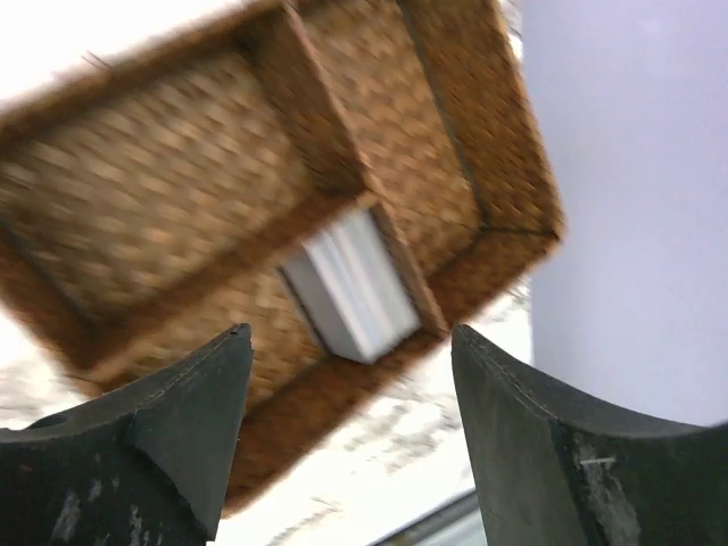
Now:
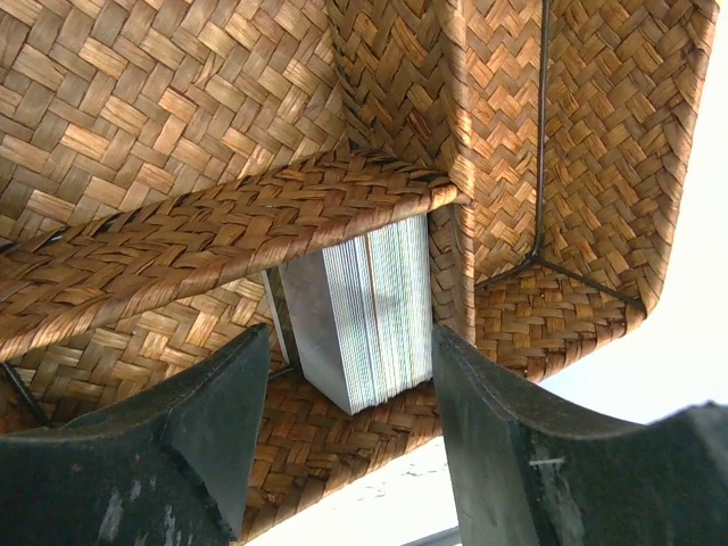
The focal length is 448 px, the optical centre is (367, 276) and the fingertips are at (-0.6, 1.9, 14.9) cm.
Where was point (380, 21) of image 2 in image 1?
[306, 113]
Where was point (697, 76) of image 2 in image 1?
[516, 78]
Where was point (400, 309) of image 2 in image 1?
[374, 280]
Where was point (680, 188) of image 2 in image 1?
[542, 147]
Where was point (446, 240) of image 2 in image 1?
[385, 226]
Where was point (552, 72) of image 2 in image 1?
[443, 98]
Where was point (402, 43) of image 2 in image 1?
[319, 122]
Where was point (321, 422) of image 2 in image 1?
[350, 375]
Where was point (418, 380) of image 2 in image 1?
[409, 330]
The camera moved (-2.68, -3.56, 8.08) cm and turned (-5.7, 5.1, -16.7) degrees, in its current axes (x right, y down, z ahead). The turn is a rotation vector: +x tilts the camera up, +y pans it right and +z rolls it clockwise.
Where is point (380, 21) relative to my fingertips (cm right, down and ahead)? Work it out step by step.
In image 1: (306, 113)
Lens distortion: small
With the camera's turn undone = (306, 113) rotated by (5.7, -5.1, 16.7) degrees = (321, 41)
Shift in x = 321 - 380 = -59 px
Pixels from centre = 321 - 367 = -46 px
Depth = (focal length * move right - pixels from centre * move ahead) / shift = (448 * (-2.68) - (-46) * 8.08) / (-59) = (-1200.64 - (-371.68)) / (-59) = -828.96 / (-59) = 14.1 cm
Right of the camera = (x - centre x) * depth / focal length = (380 - 367) * 14.1 / 448 = 0.4 cm
Down from the camera = (y - centre y) * depth / focal length = (21 - 276) * 14.1 / 448 = -8.0 cm
From the fingertips = (right, down, depth) - fingertips = (0.4, -8.0, 14.1) - (-0.6, 1.9, 14.9) = (1.0, -9.9, -0.8) cm
Would closing now pinch that exact spot? no
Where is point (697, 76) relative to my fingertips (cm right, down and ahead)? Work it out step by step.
In image 1: (516, 78)
Lens distortion: small
With the camera's turn undone = (516, 78) rotated by (5.7, -5.1, 16.7) degrees = (536, 77)
Shift in x = 536 - 697 = -161 px
Pixels from centre = 536 - 367 = 169 px
Depth = (focal length * move right - pixels from centre * move ahead) / shift = (448 * (-2.68) - 169 * 8.08) / (-161) = (-1200.64 - 1365.52) / (-161) = -2566.16 / (-161) = 15.9 cm
Right of the camera ~ 11.9 cm
Down from the camera ~ -7.2 cm
From the fingertips = (right, down, depth) - fingertips = (11.9, -7.2, 15.9) - (-0.6, 1.9, 14.9) = (12.5, -9.1, 1.0) cm
Would closing now pinch that exact spot? no
